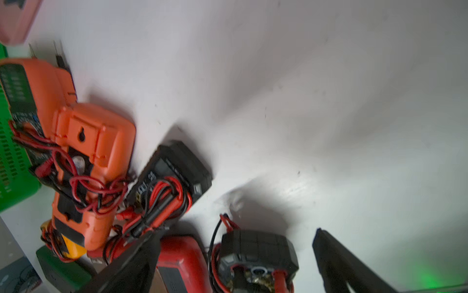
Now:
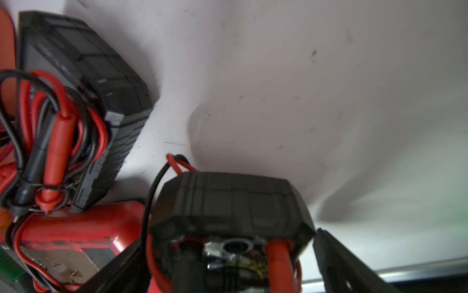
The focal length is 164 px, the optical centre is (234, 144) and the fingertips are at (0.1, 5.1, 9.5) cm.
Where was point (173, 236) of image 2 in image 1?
[228, 263]
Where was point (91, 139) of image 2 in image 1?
[184, 205]
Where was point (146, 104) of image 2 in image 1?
[209, 186]
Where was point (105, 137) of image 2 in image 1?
[191, 204]
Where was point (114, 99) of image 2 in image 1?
[198, 187]
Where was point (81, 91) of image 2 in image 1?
[183, 182]
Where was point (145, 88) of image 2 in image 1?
[210, 177]
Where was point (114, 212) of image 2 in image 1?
[180, 244]
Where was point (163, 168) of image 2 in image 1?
[218, 222]
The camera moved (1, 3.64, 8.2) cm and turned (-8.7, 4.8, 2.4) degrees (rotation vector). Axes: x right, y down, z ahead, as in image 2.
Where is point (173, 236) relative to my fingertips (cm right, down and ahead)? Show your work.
In image 1: (228, 263)
Lens distortion: small
Corrected for the turn = (228, 263) rotated by (8.7, -4.8, -2.4) degrees = (219, 229)
Disparity in x = 219 - 173 = 46 px
Pixels from centre = 219 - 234 = -15 px
Depth = (focal length × move right - pixels from centre × move ahead) / disparity = (164 × 1 - (-15) × 8.2) / 46 = (164 - (-123)) / 46 = 287 / 46 = 6.2 cm
Right of the camera ≈ -2.4 cm
Down from the camera ≈ 3.3 cm
From the fingertips = (right, down, depth) - fingertips = (-2.4, 3.3, 6.2) - (0.1, 5.1, 9.5) = (-2.5, -1.8, -3.3) cm
Would closing now pinch that exact spot? no
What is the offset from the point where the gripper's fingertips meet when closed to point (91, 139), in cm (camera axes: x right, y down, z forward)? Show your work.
In image 1: (184, 205)
Lens distortion: small
Corrected for the turn = (184, 205) rotated by (8.7, -4.8, -2.4) degrees = (173, 182)
Disparity in x = 173 - 91 = 82 px
Pixels from centre = 173 - 234 = -61 px
Depth = (focal length × move right - pixels from centre × move ahead) / disparity = (164 × 1 - (-61) × 8.2) / 82 = (164 - (-500.2)) / 82 = 664.2 / 82 = 8.1 cm
Right of the camera = (x - centre x) × depth / focal length = (91 - 234) × 8.1 / 164 = -7.1 cm
Down from the camera = (y - centre y) × depth / focal length = (139 - 144) × 8.1 / 164 = -0.2 cm
From the fingertips = (right, down, depth) - fingertips = (-7.1, -0.2, 8.1) - (0.1, 5.1, 9.5) = (-7.2, -5.3, -1.4) cm
Would closing now pinch that exact spot? no
